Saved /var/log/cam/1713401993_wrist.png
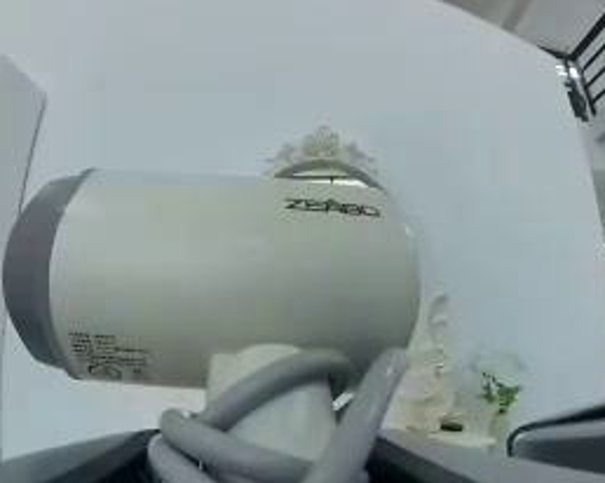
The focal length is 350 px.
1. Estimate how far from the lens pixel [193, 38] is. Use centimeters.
111.5 cm
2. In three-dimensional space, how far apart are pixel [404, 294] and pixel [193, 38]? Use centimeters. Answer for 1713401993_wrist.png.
130.9 cm
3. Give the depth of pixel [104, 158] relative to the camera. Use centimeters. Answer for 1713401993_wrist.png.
100.3 cm
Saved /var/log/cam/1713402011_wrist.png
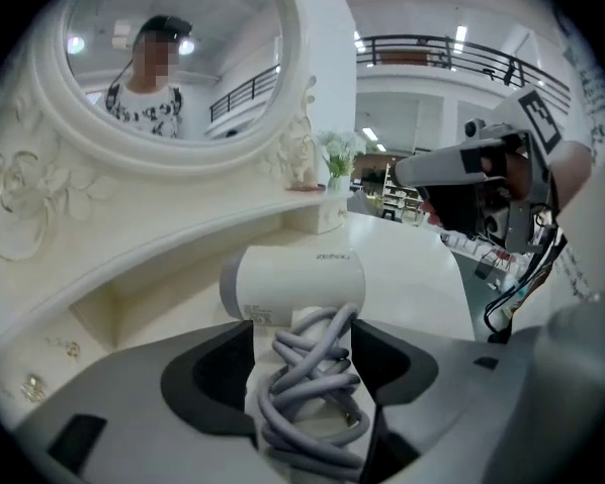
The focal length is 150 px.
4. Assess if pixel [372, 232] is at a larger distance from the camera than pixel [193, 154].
yes
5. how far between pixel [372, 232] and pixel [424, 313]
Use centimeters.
26.8 cm
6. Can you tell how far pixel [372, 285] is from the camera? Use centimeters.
20.0 cm
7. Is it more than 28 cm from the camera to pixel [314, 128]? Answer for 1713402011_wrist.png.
yes
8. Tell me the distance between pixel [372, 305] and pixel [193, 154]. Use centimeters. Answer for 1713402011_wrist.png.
31.8 cm
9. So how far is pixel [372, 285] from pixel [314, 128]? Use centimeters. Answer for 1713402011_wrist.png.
46.6 cm
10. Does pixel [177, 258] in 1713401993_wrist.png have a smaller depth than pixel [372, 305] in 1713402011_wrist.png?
yes
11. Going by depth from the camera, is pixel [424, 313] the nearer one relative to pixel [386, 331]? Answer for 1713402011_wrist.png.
no
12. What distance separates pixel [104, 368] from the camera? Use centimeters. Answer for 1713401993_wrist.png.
9.7 cm
